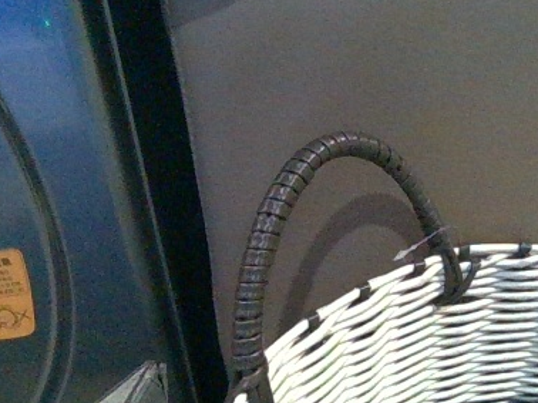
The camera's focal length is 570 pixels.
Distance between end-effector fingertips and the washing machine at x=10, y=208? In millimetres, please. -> 264
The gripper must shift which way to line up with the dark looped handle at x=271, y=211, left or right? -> left
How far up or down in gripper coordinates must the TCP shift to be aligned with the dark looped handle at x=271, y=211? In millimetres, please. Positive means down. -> 27
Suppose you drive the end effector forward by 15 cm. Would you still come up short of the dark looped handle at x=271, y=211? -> No.
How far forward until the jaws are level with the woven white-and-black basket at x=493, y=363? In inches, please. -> 7.4
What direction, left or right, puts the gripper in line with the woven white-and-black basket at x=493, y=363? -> right
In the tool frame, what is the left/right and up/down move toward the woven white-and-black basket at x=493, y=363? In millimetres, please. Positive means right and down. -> 87, 169
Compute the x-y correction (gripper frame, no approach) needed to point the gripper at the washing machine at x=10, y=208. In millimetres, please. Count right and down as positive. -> -178, 61
